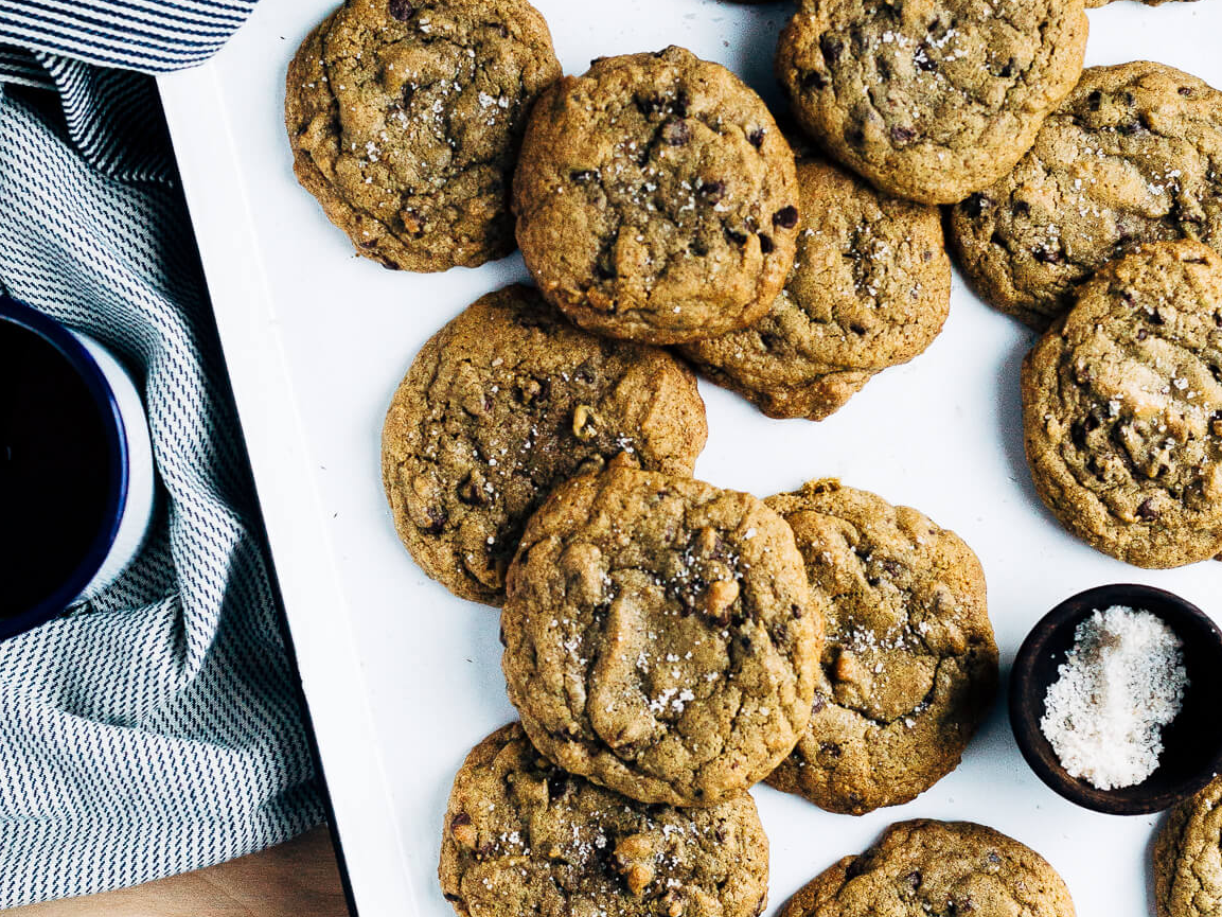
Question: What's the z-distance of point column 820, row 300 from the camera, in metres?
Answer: Point column 820, row 300 sits about 0.531 m away.

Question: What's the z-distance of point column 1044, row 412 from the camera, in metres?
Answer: Point column 1044, row 412 sits about 0.538 m away.

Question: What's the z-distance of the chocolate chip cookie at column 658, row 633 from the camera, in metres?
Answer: The chocolate chip cookie at column 658, row 633 sits about 0.514 m away.

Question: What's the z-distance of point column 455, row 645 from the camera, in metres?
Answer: Point column 455, row 645 sits about 0.562 m away.

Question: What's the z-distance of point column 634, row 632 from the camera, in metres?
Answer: Point column 634, row 632 sits about 0.514 m away.

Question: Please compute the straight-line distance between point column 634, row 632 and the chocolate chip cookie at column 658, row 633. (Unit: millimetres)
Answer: The distance is about 6 mm.

